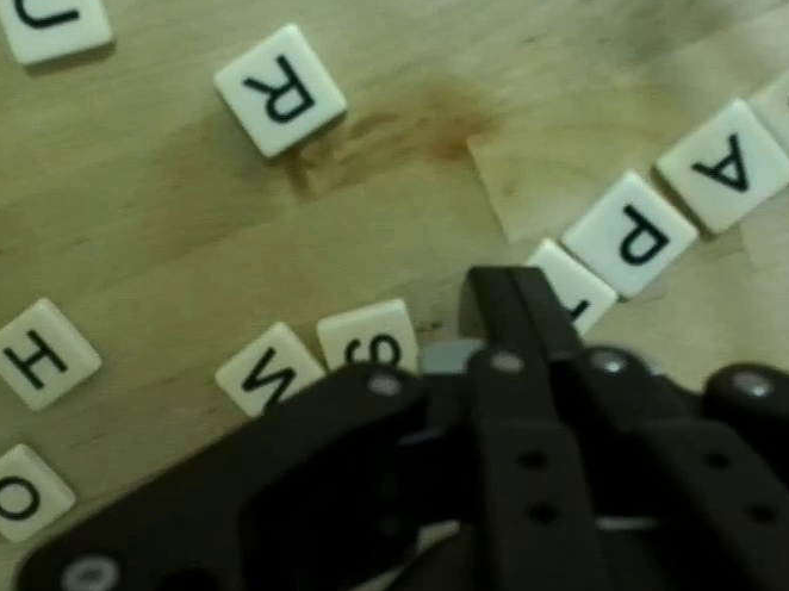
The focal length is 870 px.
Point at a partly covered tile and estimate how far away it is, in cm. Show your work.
Position in the image: (370, 333)
Opposite edges: (323, 355), (415, 331)
Size in the image = √((415 − 323)² + (355 − 331)²) = 95 px
Actual size ≈ 1.9 cm
Depth = focal length × actual size / size in the image = 870 × 1.9 / 95 = 17.4 cm
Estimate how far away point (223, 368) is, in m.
0.181
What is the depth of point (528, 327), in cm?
14.2
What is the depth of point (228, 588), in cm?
8.7
